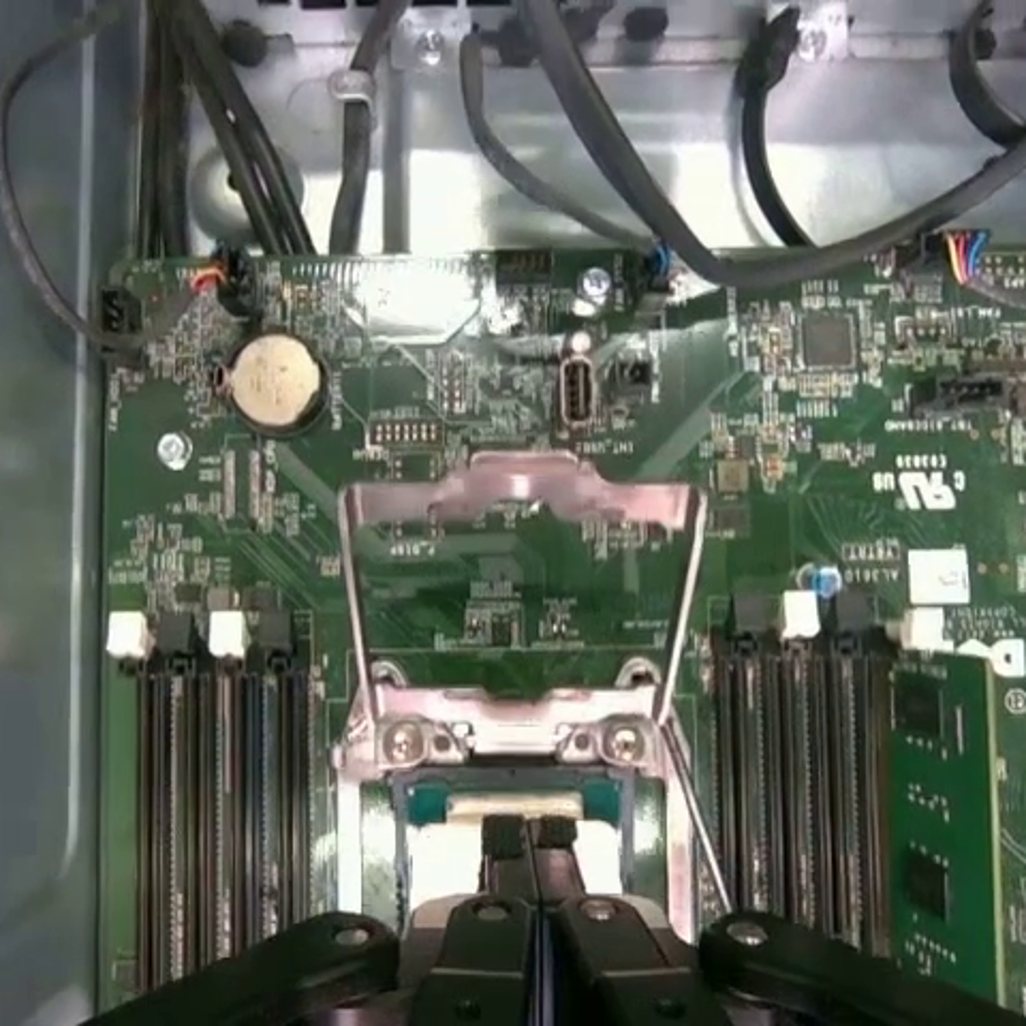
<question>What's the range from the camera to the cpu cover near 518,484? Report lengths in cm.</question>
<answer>I'd estimate 18.4 centimetres.</answer>
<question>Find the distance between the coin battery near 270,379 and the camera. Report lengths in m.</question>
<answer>Roughly 0.184 metres.</answer>
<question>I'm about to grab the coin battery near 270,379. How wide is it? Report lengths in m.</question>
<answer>Around 0.024 metres, I'd say.</answer>
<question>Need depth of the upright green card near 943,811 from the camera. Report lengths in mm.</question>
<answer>I'd say 158 millimetres.</answer>
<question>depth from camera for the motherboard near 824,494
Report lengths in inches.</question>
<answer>That's 7.3 inches.</answer>
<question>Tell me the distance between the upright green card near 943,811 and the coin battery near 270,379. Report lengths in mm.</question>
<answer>About 160 millimetres.</answer>
